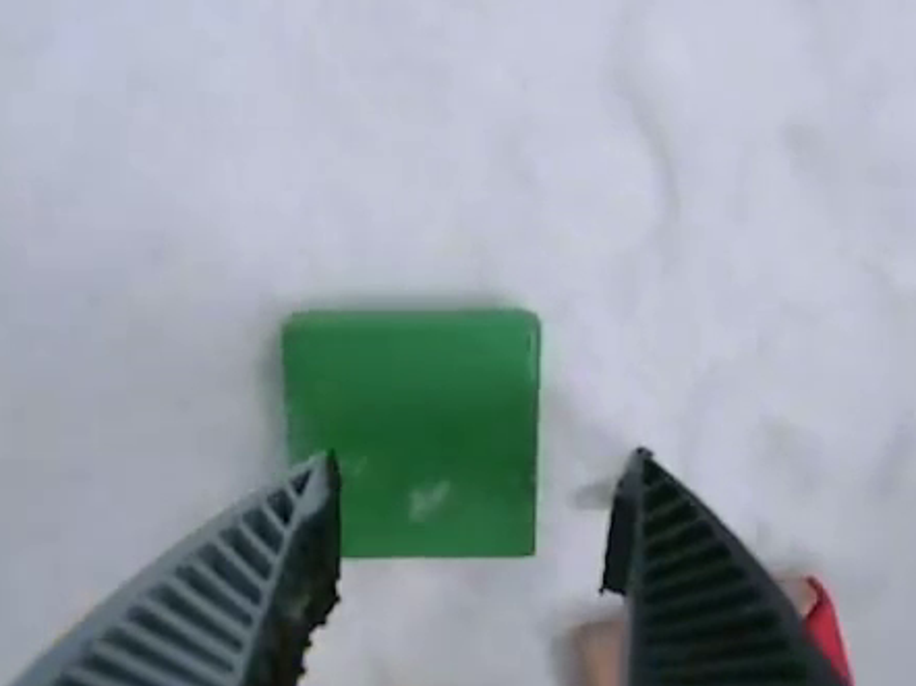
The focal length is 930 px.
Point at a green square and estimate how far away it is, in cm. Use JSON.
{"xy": [413, 430], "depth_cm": 13.5}
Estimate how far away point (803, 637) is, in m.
0.09
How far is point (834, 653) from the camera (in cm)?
14.3
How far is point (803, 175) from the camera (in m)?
0.13
